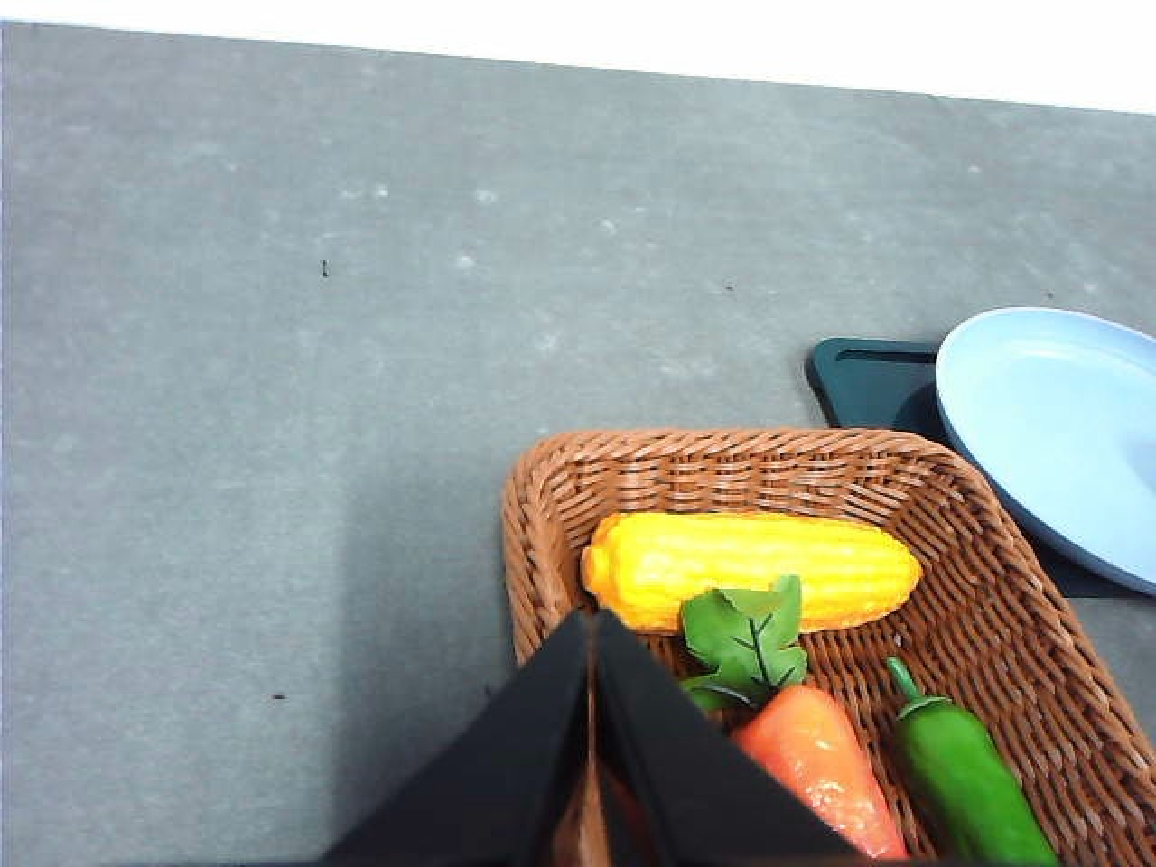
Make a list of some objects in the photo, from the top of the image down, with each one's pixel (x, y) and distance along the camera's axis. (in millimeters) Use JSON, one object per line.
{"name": "dark green tray", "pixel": [869, 383], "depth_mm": 466}
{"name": "light blue plate", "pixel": [1057, 409], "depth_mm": 475}
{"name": "yellow toy corn", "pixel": [642, 568], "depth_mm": 285}
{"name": "brown wicker basket", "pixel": [983, 627], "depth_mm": 316}
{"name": "orange toy carrot", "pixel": [804, 739], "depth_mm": 262}
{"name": "green toy chili pepper", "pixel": [976, 808], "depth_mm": 267}

